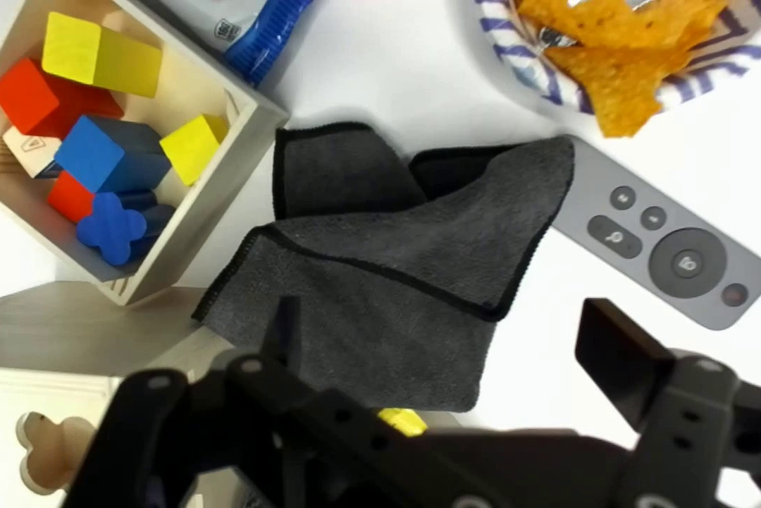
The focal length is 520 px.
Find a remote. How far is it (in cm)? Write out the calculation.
Pixel: (649, 236)
Edge pixels: (630, 278), (678, 203)
Apparent span = √((678 − 630)² + (278 − 203)²) = 89 px
Real span ≈ 4.6 cm
Distance from the camera = focal length × real span / apparent span = 520 × 4.6 / 89 = 26.9 cm
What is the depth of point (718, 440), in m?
0.085
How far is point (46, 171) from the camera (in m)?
0.313
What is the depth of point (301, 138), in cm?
30.1
